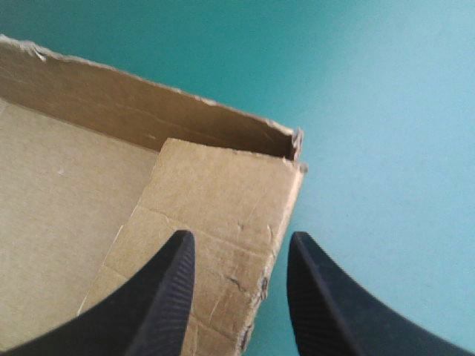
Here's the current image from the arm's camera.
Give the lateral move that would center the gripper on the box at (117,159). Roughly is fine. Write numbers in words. ten centimetres to the left
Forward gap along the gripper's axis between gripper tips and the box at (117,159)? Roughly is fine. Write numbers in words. eighteen centimetres
